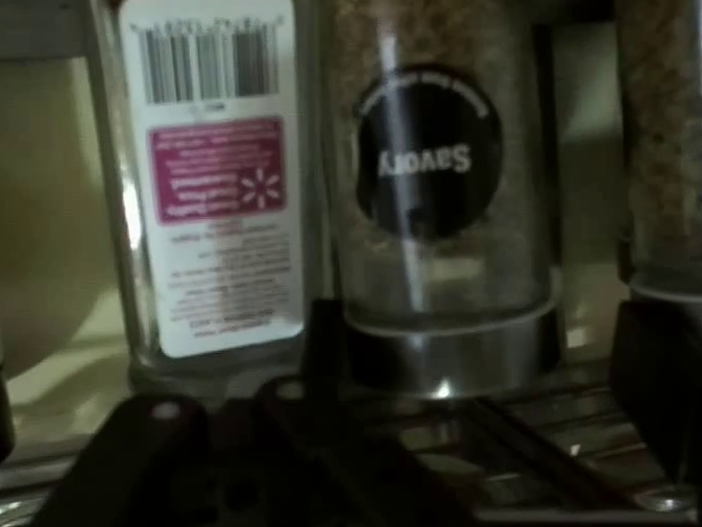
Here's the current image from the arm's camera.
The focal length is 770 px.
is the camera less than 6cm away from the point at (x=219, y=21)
no
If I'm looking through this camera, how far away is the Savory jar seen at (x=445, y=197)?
The depth is 13.9cm.
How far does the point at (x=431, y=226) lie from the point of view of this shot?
Looks like 14.0cm.
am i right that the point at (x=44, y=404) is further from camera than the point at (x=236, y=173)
yes
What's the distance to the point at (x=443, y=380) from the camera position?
The depth is 14.1cm.
